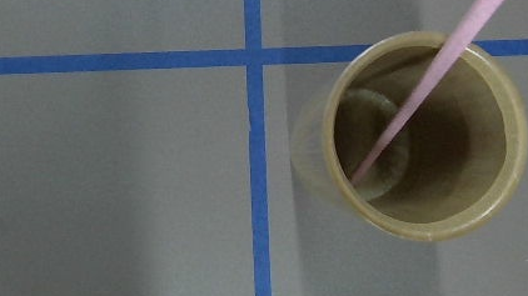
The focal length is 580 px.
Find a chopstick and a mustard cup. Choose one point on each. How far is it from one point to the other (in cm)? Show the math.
Chopstick: at (439, 68), depth ≈ 22.6 cm
Mustard cup: at (483, 205), depth ≈ 22.7 cm
Difference in the image plane ≈ 5.7 cm
Depth difference = 22.7 - 22.6 = 0.1 cm
Distance = √(difference in the image plane² + depth difference²) = √(5.7² + 0.1²) = 5.7 cm
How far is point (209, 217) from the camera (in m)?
0.35
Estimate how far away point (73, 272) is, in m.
0.35
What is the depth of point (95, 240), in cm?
34.7
